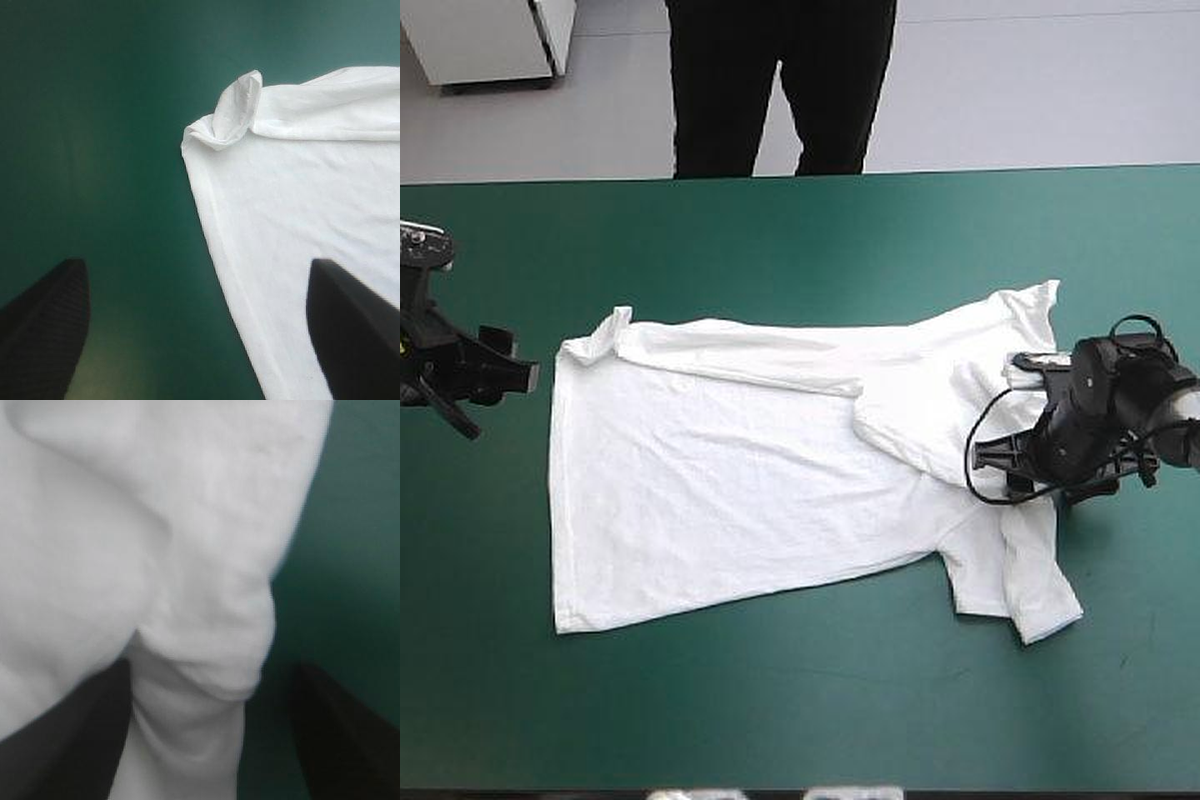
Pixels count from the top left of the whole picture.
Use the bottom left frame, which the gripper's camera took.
<question>What lateral offset separates the shirt seen at [200, 651] from the gripper's fingertips (cm)?</question>
<answer>left: 0.3 centimetres</answer>
<question>As viewed from the wrist camera, by how much is the shirt seen at [200, 651] above or below the gripper's line (cm)?</question>
<answer>up: 1.5 centimetres</answer>
